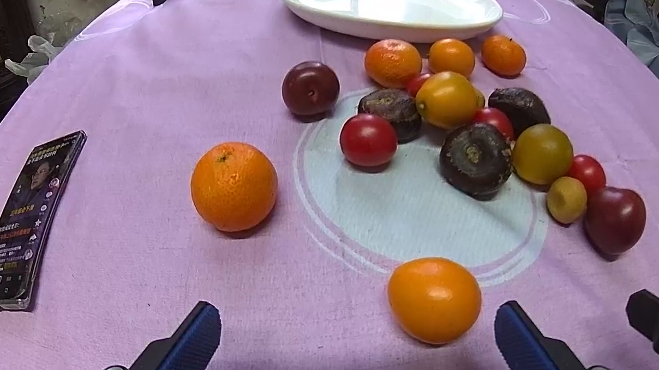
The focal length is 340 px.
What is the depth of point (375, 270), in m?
0.16
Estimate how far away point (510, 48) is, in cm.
25.5
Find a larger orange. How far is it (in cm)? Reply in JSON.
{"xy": [233, 186], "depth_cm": 14.7}
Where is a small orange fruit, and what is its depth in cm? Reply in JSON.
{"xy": [433, 299], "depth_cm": 12.4}
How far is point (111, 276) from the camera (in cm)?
14.8
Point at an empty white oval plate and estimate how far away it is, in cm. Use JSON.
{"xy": [389, 0], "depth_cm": 35.8}
